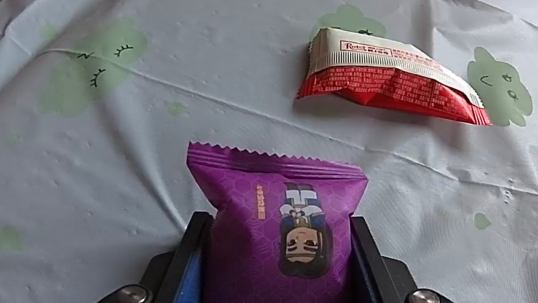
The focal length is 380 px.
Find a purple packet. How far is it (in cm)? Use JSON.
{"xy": [274, 276], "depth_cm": 9.2}
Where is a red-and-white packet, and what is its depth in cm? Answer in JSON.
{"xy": [370, 70], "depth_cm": 16.2}
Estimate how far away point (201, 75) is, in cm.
16.9
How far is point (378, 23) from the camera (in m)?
0.214
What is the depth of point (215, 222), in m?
0.102
